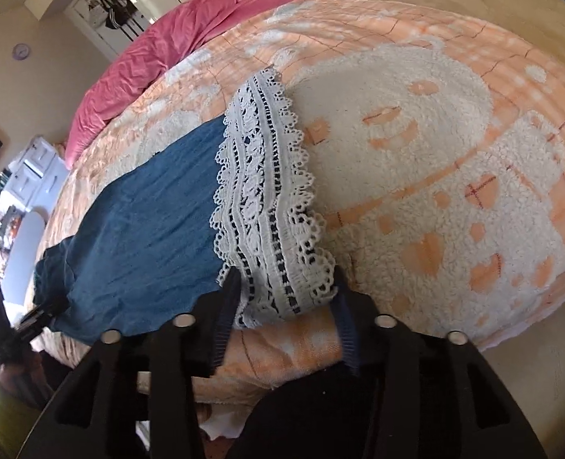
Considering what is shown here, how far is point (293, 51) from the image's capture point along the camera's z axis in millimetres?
270

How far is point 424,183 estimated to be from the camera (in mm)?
114

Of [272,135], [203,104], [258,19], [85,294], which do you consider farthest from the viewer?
[258,19]

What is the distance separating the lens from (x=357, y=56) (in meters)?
0.203

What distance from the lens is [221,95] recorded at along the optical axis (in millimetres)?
309

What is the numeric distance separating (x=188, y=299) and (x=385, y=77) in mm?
220

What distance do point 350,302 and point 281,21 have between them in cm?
54.8

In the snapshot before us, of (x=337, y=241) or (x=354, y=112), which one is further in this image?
(x=354, y=112)

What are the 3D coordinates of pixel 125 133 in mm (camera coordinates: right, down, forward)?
(-386, -228, 496)

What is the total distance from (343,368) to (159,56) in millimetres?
985

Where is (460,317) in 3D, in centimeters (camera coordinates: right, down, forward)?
(8.6, 4.4, 9.5)

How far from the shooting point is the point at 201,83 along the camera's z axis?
1.242ft

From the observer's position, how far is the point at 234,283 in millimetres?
105

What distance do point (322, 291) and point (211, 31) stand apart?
874 mm

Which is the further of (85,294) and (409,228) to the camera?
(85,294)

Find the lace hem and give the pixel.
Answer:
(270, 198)

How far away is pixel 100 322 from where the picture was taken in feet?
0.592

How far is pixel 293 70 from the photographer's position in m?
0.242
